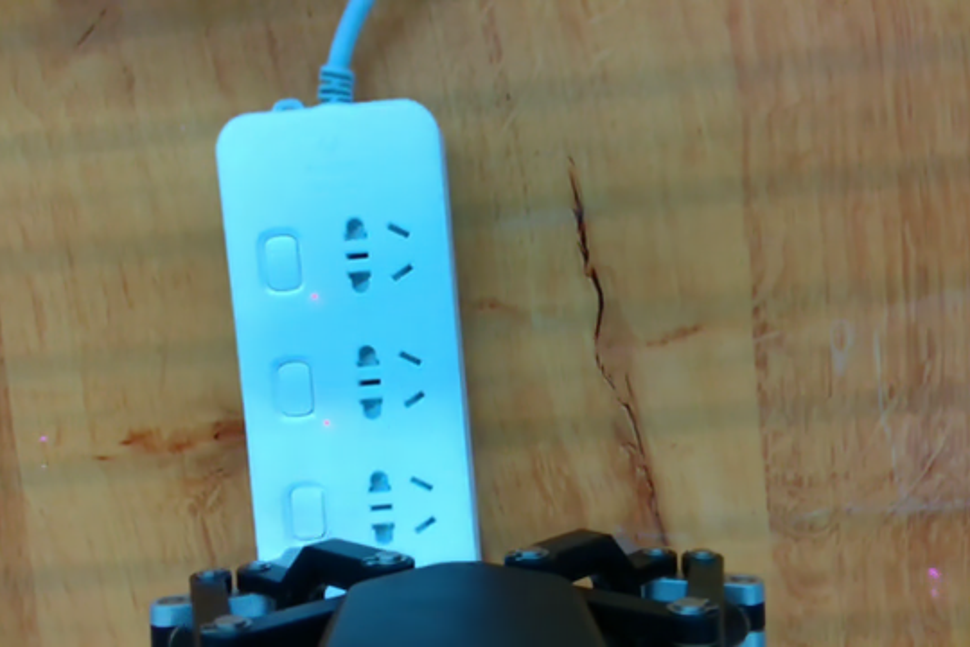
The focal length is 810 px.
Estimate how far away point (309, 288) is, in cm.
26.8
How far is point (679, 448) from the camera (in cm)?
29.6
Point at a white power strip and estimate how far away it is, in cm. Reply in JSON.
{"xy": [421, 270], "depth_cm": 26.6}
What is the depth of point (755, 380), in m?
0.293
